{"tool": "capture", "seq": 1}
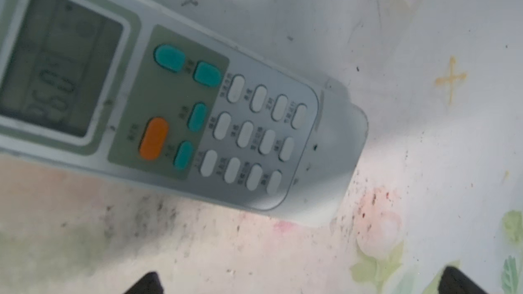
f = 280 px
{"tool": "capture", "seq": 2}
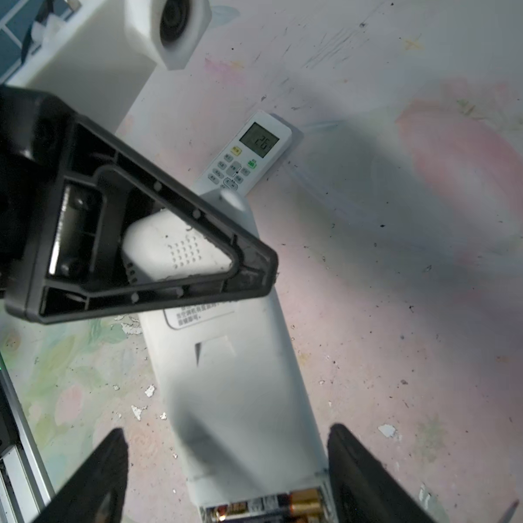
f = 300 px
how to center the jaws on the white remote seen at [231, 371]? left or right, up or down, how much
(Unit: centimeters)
0.4 cm right, 1.7 cm up
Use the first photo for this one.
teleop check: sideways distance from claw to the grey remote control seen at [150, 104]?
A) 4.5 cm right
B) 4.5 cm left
B) 4.5 cm left
